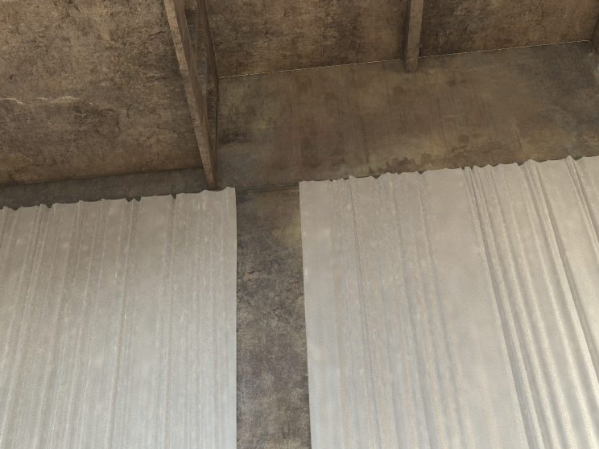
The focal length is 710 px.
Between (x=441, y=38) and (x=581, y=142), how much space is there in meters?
3.02

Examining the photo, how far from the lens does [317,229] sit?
1045cm

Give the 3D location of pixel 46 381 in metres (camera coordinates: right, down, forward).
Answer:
(-3.35, 2.04, 9.02)

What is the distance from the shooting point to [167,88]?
34.4ft

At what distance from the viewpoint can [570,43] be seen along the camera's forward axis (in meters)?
13.0

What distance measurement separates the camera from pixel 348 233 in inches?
407

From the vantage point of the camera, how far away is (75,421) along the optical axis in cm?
865

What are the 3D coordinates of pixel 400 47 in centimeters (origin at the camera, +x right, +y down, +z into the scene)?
(172, -300, 1290)

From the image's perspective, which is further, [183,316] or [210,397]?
[183,316]

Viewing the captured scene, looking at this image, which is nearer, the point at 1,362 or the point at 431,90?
the point at 1,362

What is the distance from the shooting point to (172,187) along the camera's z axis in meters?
11.4

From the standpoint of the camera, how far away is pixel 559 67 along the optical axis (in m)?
12.6

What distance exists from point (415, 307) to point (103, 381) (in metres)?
4.24

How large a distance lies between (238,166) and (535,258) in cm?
478

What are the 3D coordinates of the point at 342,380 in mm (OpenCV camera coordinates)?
(550, 1957, 8791)

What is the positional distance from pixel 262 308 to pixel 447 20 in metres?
6.06

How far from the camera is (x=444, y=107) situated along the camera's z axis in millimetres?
12207

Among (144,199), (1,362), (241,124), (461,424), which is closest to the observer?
(461,424)

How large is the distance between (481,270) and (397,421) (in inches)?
101

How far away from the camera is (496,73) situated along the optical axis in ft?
41.5

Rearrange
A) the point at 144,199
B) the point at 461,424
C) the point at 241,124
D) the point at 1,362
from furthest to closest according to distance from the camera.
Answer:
the point at 241,124
the point at 144,199
the point at 1,362
the point at 461,424

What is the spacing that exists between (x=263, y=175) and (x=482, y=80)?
162 inches

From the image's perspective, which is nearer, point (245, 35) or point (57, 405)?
point (57, 405)
